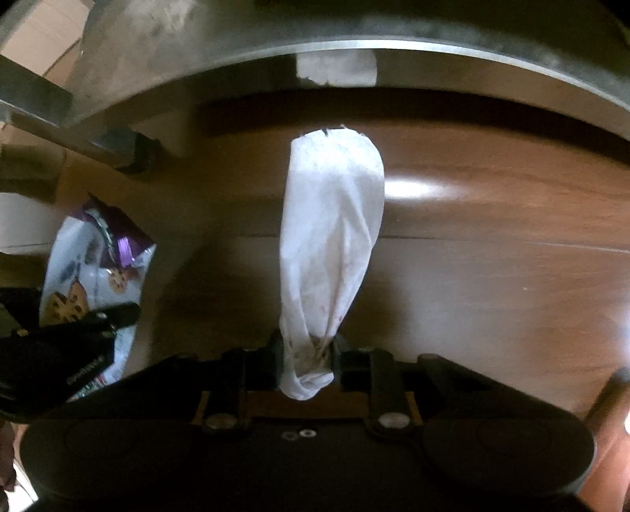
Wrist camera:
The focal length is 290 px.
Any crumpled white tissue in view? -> Yes.
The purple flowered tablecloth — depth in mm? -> Not in frame.
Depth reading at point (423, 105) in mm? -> 189 millimeters.
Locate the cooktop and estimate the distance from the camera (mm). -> Not in this picture.
